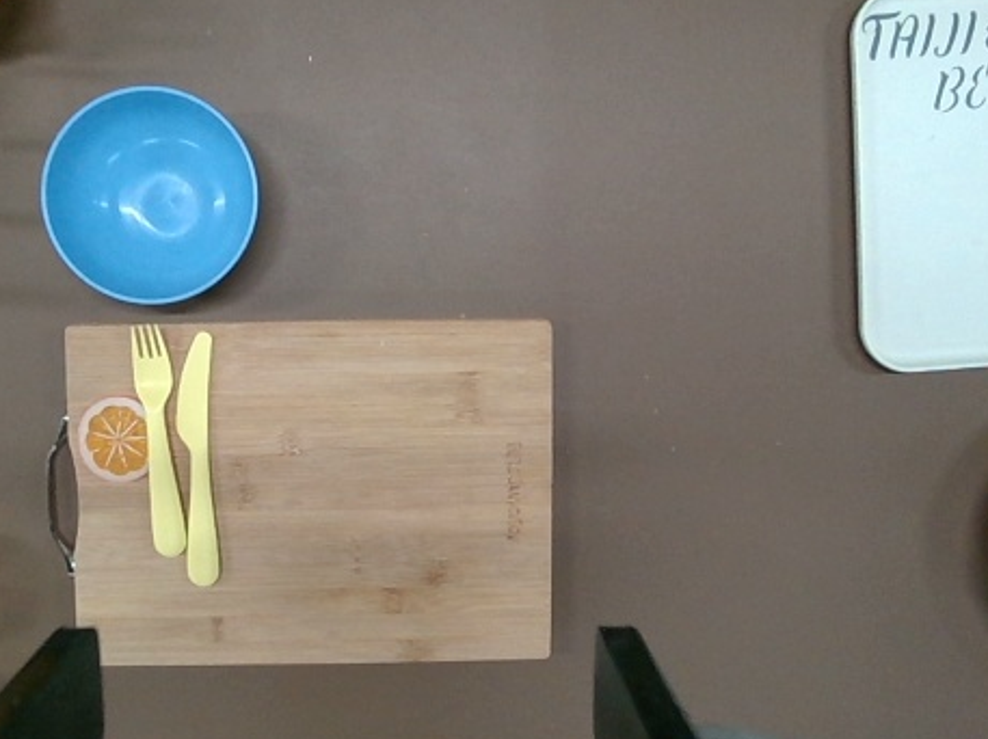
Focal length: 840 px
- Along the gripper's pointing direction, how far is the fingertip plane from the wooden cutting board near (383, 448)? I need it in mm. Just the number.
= 403
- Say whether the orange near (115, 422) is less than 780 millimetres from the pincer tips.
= Yes.
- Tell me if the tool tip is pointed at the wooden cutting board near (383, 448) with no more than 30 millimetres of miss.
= No.
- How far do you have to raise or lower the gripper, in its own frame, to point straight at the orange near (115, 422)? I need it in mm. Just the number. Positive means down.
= 36
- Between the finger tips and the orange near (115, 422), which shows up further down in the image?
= The finger tips.
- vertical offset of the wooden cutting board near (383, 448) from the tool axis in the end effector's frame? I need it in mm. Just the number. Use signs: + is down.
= 54
